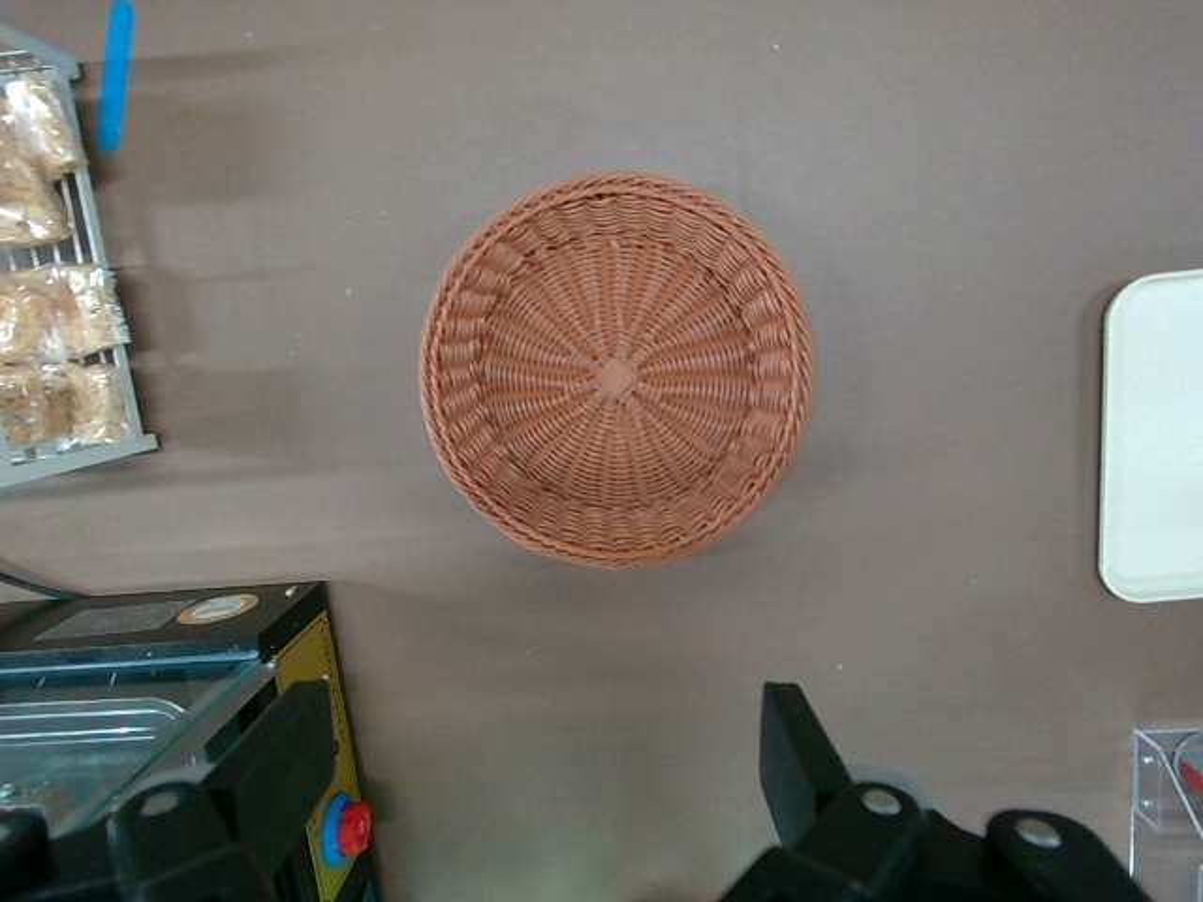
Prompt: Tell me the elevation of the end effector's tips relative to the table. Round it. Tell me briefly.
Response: The fingertips are 45 cm off the table.

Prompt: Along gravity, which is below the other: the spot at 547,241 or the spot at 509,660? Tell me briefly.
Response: Of the spot at 547,241 and the spot at 509,660, the spot at 509,660 is lower.

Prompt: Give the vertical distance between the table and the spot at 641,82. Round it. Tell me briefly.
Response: Relative to the table, the height of the spot at 641,82 is 0 cm.

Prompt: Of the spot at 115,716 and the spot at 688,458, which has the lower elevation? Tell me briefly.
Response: The one that's lower is the spot at 688,458.

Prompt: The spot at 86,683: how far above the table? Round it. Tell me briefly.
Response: The spot at 86,683 is 13 cm above the table.

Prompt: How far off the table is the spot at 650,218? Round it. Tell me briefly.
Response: Measured up from the table, the spot at 650,218 is at 3 cm.

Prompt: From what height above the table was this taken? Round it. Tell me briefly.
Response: The camera is 60 cm above the table.

